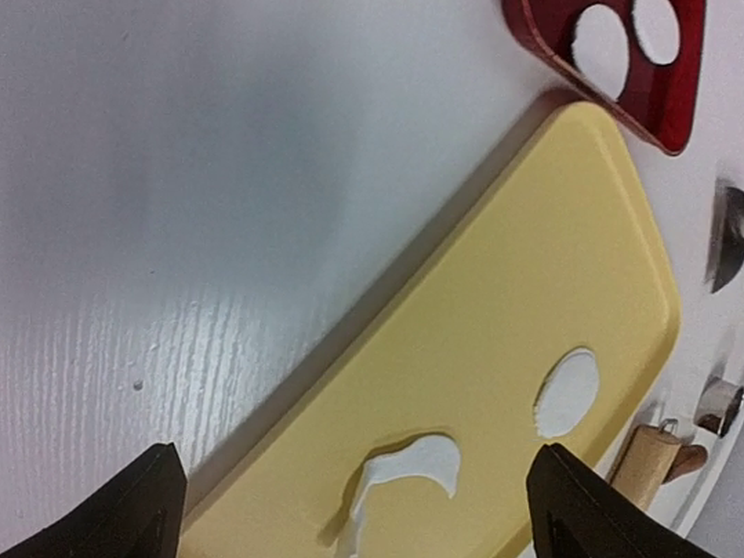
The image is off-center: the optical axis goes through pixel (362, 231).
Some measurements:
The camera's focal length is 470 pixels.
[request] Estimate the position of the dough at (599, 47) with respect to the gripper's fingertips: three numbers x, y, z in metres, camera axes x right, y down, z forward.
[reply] 0.125, -0.149, 0.119
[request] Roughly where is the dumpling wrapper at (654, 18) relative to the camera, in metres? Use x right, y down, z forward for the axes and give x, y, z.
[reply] 0.182, -0.133, 0.233
